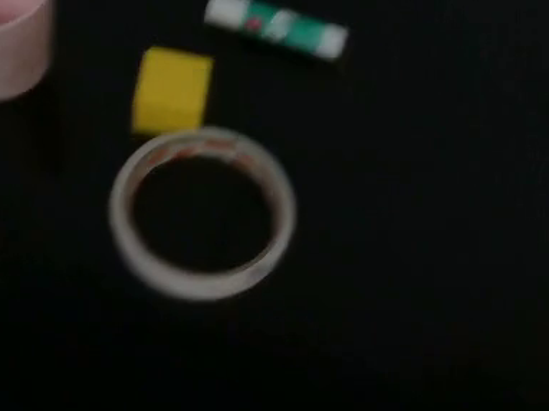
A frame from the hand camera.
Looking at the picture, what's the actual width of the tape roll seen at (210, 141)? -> 98 mm.
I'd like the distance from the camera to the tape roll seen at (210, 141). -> 497 mm.
